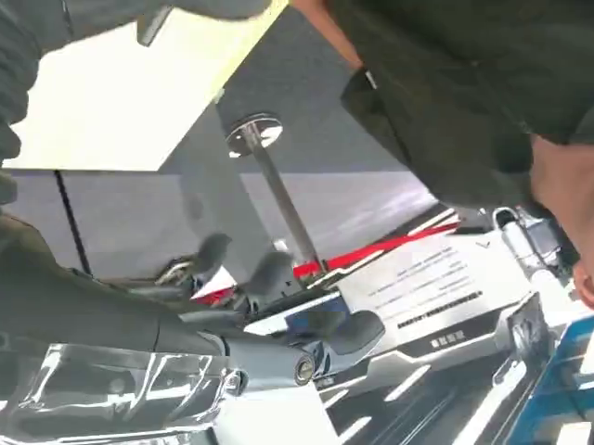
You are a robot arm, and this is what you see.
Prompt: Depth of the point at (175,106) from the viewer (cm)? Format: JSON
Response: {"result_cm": 60.6}

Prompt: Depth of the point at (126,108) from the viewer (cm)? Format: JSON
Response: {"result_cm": 56.0}

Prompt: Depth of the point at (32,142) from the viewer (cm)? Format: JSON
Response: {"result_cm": 52.9}

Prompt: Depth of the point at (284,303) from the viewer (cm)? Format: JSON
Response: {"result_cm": 142.4}

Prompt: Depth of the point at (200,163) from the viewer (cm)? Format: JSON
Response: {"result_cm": 156.5}

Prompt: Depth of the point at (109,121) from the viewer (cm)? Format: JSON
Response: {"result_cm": 56.8}

